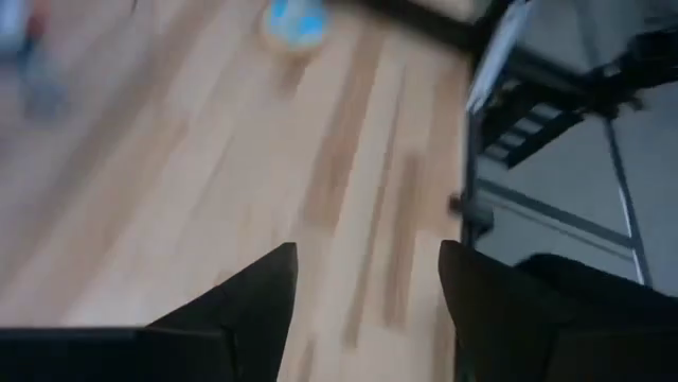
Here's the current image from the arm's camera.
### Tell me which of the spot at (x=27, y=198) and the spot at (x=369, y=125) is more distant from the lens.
The spot at (x=369, y=125) is more distant.

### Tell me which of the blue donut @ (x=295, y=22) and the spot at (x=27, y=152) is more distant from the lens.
The blue donut @ (x=295, y=22) is more distant.

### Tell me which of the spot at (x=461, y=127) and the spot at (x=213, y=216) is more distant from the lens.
The spot at (x=461, y=127) is more distant.

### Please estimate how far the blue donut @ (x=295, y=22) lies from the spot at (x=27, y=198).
They're about 340 millimeters apart.

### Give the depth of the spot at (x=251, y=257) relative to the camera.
315 millimeters or so.

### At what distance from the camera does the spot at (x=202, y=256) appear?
303 millimeters from the camera.

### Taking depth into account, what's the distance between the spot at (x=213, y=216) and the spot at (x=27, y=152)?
They're about 168 millimeters apart.

